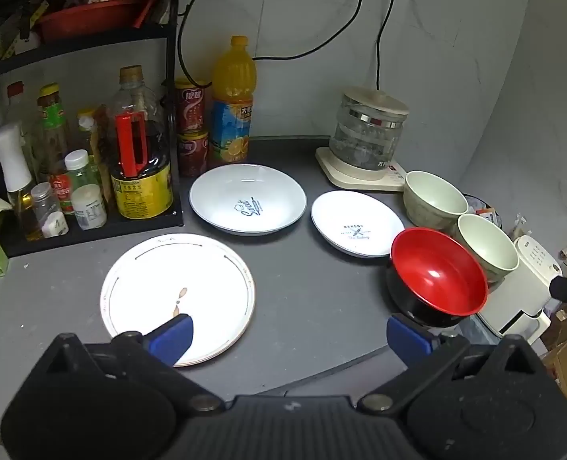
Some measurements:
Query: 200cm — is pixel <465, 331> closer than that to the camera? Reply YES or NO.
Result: YES.
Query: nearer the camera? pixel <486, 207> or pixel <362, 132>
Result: Pixel <362, 132>.
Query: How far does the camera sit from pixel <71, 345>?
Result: 7.2cm.
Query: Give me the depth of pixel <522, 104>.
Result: 77.5cm.
